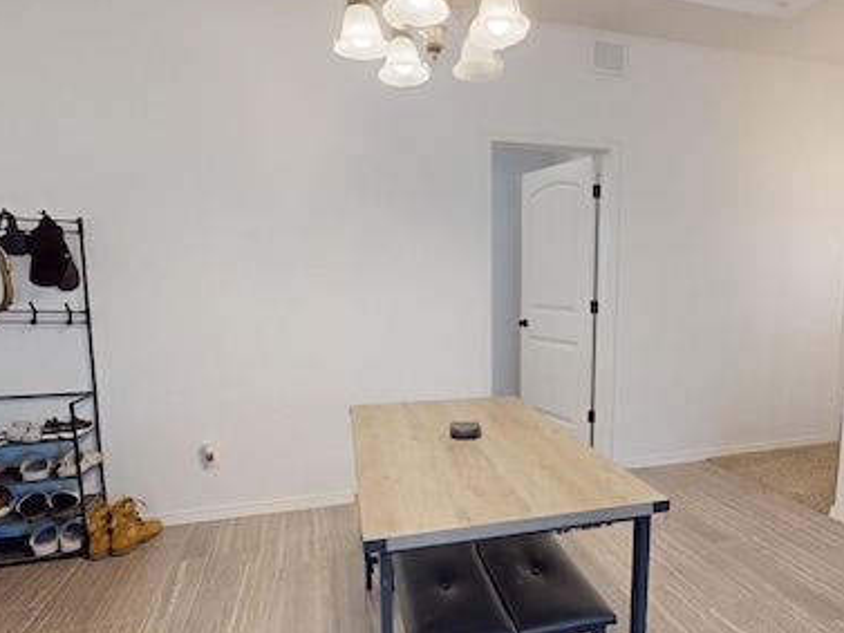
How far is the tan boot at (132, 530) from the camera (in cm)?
261.3
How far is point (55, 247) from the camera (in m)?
2.44
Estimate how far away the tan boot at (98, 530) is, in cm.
253.4
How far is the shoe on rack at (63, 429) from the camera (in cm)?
254.3
